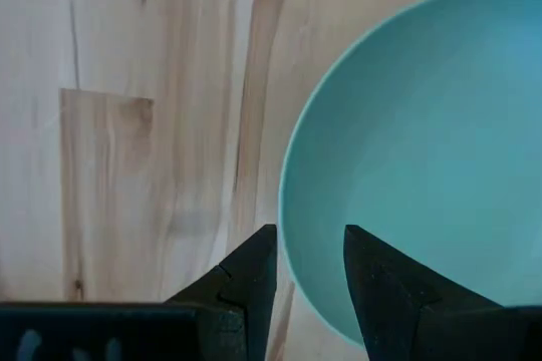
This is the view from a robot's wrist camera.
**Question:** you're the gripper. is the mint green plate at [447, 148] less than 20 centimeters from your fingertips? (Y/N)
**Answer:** Y

